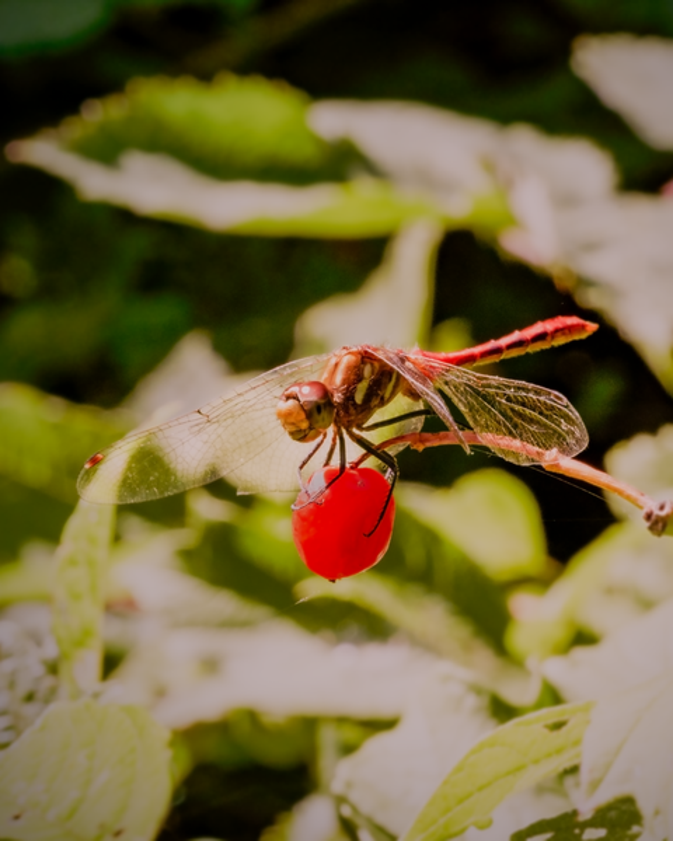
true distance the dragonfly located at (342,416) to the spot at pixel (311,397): 4 millimeters
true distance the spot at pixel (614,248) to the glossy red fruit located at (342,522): 59 millimeters
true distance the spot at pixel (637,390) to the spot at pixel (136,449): 48 millimeters
